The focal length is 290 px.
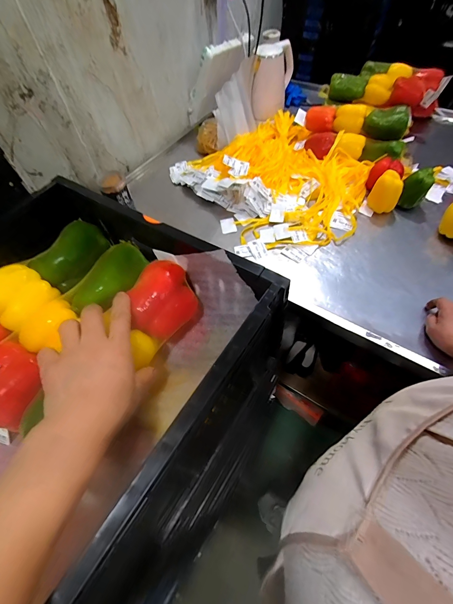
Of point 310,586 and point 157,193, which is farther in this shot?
point 157,193

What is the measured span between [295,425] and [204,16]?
156.6cm

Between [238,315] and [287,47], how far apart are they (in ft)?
3.611

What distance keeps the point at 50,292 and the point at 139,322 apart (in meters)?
0.162

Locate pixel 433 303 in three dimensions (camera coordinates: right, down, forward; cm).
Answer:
(45.2, 0.3, 63.5)

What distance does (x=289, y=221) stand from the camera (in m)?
0.819

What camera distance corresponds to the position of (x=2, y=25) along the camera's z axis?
0.601 metres

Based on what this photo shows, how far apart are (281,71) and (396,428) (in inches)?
47.91

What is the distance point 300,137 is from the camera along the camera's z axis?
1.033 meters

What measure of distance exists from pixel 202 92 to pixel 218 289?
1.020 m

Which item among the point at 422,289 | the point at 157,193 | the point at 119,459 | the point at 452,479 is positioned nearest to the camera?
the point at 452,479

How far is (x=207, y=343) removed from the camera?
38.8 cm

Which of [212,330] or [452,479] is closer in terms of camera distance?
[452,479]

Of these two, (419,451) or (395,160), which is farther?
(395,160)

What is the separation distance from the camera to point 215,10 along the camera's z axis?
97.2 centimetres

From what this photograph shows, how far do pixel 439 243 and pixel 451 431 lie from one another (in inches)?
27.72

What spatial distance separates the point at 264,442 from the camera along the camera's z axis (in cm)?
119.9

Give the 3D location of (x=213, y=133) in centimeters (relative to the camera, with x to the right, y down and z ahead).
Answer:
(-4.3, -58.0, 99.9)

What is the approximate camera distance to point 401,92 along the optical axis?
941mm

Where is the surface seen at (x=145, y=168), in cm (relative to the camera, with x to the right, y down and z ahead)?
(-28.9, -47.8, 104.0)

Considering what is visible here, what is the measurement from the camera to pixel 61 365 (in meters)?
0.272

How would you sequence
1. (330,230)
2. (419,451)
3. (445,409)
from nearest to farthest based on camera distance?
(419,451) < (445,409) < (330,230)

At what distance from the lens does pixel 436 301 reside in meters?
0.630
